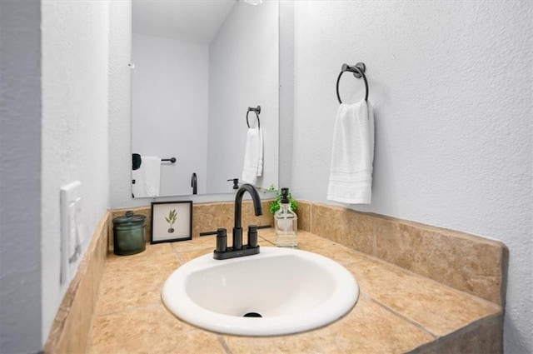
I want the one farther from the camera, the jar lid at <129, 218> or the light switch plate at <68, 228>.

The jar lid

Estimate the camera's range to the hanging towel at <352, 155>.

94.6 centimetres

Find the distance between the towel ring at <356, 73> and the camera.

97.0 centimetres

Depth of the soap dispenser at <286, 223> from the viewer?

105.3 centimetres

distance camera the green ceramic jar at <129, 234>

92.7 centimetres

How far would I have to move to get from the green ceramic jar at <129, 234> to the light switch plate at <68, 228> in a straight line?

51.6 centimetres

